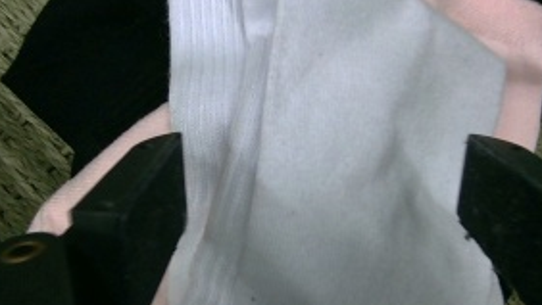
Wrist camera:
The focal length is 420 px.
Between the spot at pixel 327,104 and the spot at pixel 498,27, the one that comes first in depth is the spot at pixel 327,104.
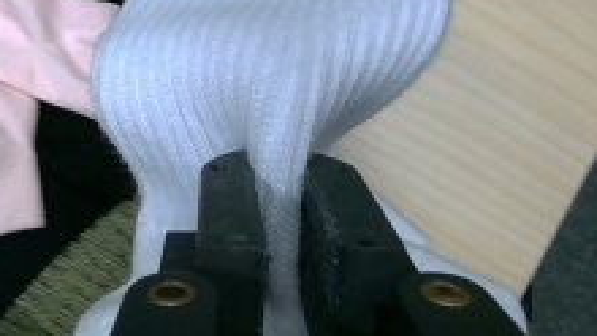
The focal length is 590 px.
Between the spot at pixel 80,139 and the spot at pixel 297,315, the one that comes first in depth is the spot at pixel 297,315.
